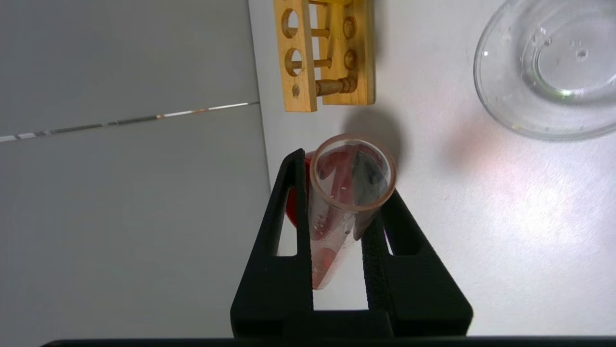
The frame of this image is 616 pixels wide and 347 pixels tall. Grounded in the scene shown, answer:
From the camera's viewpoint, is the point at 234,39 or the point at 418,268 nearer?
the point at 418,268

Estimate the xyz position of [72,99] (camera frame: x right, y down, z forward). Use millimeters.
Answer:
(-256, -79, 339)

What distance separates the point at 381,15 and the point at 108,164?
1.140 feet

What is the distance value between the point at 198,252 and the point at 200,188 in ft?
0.328

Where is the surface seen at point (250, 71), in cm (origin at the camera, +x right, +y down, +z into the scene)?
(-8.1, -14.9, 46.3)

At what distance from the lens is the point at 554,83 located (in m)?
0.197

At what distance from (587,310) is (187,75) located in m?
0.460

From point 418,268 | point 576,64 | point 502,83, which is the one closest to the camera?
point 418,268

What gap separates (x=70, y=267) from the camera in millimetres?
368

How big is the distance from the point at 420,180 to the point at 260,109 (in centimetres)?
28.1

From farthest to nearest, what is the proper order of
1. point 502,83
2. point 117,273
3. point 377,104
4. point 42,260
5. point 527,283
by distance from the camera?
point 117,273, point 42,260, point 377,104, point 527,283, point 502,83

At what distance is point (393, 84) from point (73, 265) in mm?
419

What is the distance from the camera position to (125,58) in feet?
1.183

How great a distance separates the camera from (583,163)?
197 millimetres

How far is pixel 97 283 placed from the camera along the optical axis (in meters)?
0.391

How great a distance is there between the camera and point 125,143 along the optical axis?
1.242 ft

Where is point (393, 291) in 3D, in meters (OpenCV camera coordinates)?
(0.020, 0.028, 0.071)

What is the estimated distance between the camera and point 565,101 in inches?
7.67

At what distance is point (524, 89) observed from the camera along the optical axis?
0.210 m

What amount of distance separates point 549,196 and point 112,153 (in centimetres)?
43.6

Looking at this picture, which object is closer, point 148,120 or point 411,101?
point 411,101

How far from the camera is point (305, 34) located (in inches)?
9.58
